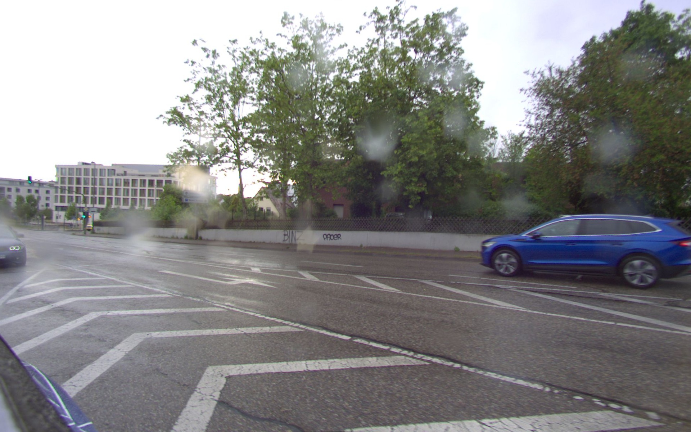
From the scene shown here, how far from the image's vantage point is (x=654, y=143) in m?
11.3

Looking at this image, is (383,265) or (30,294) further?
(383,265)

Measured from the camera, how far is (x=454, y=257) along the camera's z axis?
13.7 meters

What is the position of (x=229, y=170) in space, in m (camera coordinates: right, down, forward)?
(-9.12, -3.58, 29.61)

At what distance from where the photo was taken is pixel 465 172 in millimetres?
16804

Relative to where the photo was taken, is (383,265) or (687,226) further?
(383,265)

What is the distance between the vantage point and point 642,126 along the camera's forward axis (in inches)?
450

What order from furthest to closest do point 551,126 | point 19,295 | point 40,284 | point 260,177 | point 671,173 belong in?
1. point 260,177
2. point 551,126
3. point 671,173
4. point 40,284
5. point 19,295

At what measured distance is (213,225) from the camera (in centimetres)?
2930

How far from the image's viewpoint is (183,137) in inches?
1117

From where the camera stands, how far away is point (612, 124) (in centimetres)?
1288

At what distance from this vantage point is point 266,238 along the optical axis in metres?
24.7

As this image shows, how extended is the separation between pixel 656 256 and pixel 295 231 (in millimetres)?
18736

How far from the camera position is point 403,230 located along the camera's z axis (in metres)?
19.7

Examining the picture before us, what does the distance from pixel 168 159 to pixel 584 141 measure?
88.0 feet

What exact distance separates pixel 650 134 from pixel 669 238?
22.5ft

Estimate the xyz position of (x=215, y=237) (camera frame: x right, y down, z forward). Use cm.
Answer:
(-1007, 180, 2895)

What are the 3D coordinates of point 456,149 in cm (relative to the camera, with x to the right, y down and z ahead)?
(519, -284, 1607)

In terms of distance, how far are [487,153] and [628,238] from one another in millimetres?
10482

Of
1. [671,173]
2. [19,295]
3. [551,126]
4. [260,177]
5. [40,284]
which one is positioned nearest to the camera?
[19,295]

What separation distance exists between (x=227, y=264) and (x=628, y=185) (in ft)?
48.4

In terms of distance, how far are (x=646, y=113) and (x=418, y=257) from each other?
880 centimetres
